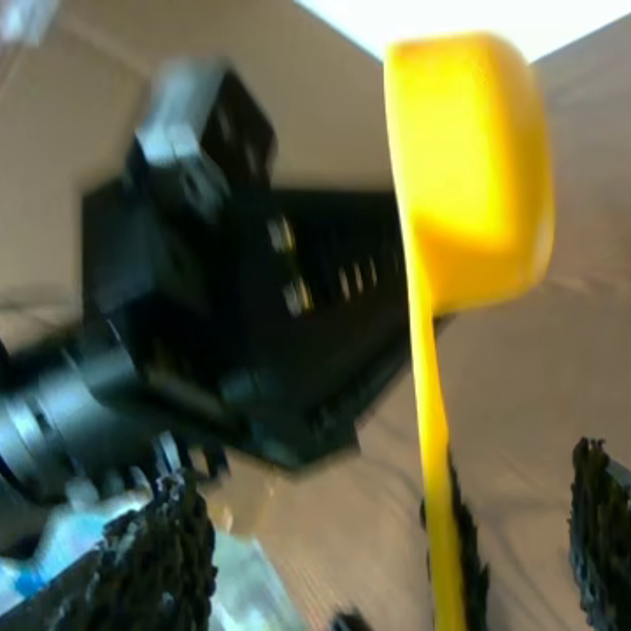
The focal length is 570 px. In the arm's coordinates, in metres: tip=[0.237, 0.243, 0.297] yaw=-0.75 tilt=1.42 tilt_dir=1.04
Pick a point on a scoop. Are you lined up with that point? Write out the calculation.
Scoop: pixel (467, 121)
Going straight down, the gripper lands: right of the image
Gap right in the image: about 0.048 m, ignoring height (the point only appears left of the landing spot because of the viewpoint)
Gap up in the image: about 0.049 m
Image right, in the arm's axes = (cos(yaw), sin(yaw)) = (cos(-0.75), sin(-0.75)) = (0.732, -0.682)
Image up, in the arm's axes = (-sin(yaw), cos(yaw)) = (0.682, 0.732)
Move = gap right * image right + gap up * image up = 0.048 * (0.732, -0.682) + 0.049 * (0.682, 0.732) = (0.069, 0.003) m
New position = tip + move = (0.237, 0.243) + (0.069, 0.003) = (0.306, 0.246) m
Distance to move = sqrt(0.069^2 + 0.003^2) = 0.069 m
Lined up (within 0.02 m)? 0.069 >= 0.02, so no
